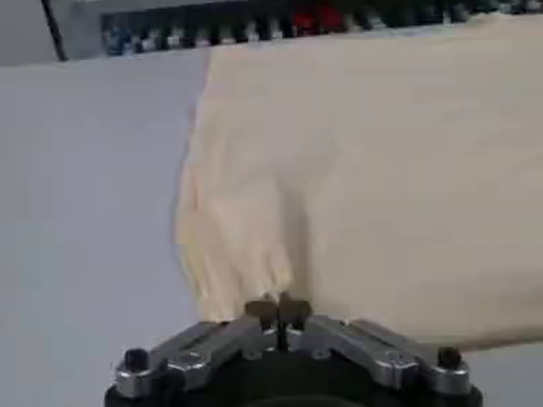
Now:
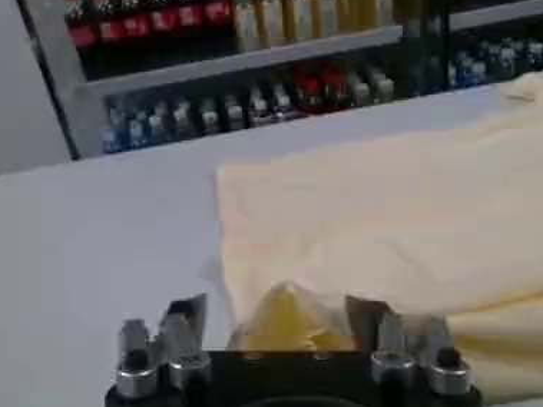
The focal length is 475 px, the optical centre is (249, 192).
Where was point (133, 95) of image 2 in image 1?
[129, 17]
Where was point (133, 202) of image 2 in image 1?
[108, 101]
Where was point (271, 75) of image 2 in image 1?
[268, 9]
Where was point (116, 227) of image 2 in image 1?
[89, 119]
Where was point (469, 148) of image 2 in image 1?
[417, 77]
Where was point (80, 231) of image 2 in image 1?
[57, 120]
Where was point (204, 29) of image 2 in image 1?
out of view
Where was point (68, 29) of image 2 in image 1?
out of view
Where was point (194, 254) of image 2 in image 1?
[153, 143]
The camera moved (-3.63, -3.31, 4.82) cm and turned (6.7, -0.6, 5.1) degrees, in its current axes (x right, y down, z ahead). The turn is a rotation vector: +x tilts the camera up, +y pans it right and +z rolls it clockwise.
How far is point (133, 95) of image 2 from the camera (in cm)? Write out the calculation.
Same point in image 1: (129, 17)
Lens distortion: small
Corrected for the turn = (129, 17) rotated by (-6.7, 0.6, -5.1) degrees = (126, 89)
Disparity in x = 126 − 133 = -7 px, too small to triangulate
Estimated depth ≈ 151.1 cm
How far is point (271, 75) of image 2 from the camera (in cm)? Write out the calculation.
Same point in image 1: (268, 9)
Lens distortion: small
Corrected for the turn = (268, 9) rotated by (-6.7, 0.6, -5.1) degrees = (259, 69)
Disparity in x = 259 − 271 = -12 px
Pixels from centre = 259 − 249 = 10 px
Depth = (focal length × move right − pixels from centre × move ahead) ÷ disparity = (475 × (-3.63) − 10 × 4.82) ÷ (-12) = (-1724.25 − 48.2) ÷ (-12) = -1772.45 ÷ (-12) = 147.7 cm
